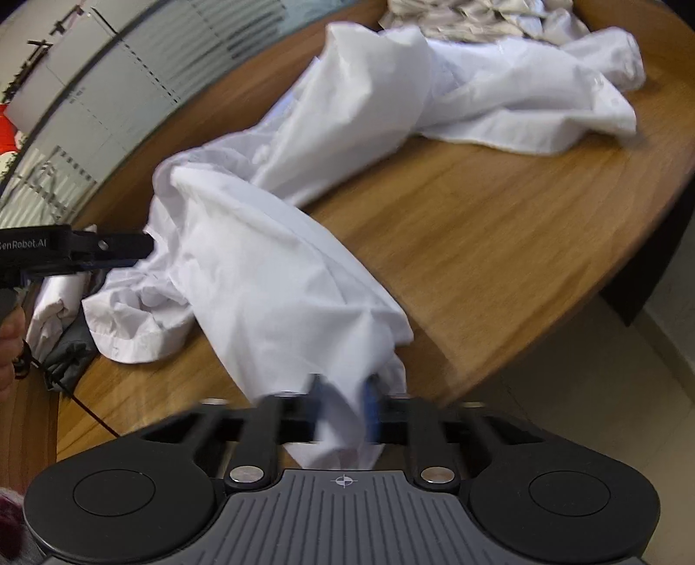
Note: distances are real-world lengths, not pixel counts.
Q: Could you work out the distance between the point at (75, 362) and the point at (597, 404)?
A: about 120 cm
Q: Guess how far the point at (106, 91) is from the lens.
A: about 141 cm
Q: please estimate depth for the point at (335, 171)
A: about 33 cm
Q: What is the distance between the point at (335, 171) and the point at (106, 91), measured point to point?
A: about 239 cm
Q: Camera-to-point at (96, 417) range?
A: about 37 cm
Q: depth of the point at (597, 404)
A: about 62 cm
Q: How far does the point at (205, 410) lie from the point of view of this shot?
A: about 8 cm
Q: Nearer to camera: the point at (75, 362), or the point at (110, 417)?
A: the point at (110, 417)
